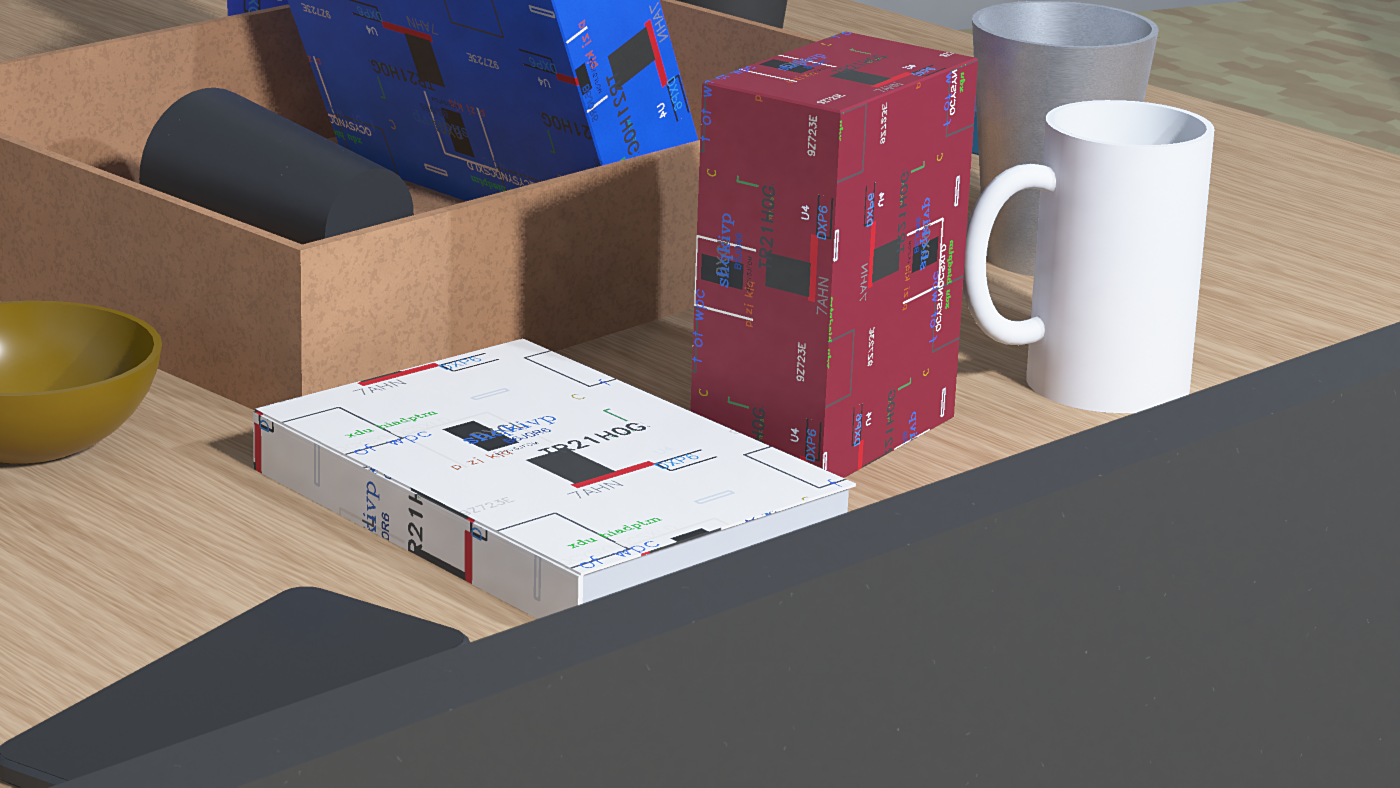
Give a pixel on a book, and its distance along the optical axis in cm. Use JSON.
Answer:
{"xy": [537, 474], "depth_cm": 118.6}

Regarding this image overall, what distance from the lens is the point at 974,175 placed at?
1641 millimetres

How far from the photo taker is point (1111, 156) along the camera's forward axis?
1.298 m

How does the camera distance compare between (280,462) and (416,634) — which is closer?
(416,634)

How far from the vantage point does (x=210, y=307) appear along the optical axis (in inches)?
51.51

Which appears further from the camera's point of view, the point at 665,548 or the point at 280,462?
the point at 280,462

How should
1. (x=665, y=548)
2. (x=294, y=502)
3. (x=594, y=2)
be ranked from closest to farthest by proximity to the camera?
(x=665, y=548)
(x=294, y=502)
(x=594, y=2)

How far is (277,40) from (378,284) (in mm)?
351

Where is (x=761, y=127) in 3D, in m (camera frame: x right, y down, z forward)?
(0.023, -0.099, 1.213)

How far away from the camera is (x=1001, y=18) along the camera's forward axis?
1.510 m

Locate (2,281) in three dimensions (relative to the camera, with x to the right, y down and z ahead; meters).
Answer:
(-0.302, -0.049, 1.410)

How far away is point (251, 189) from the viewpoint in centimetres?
141.3

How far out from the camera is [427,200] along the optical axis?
5.121 feet

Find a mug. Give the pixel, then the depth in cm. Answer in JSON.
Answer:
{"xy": [1106, 254], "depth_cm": 131.2}

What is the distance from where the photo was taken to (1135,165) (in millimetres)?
1297

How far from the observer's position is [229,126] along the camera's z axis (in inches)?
56.52

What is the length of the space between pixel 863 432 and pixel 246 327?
24.9 cm

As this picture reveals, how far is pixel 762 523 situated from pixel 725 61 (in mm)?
511

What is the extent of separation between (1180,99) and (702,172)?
2.031ft
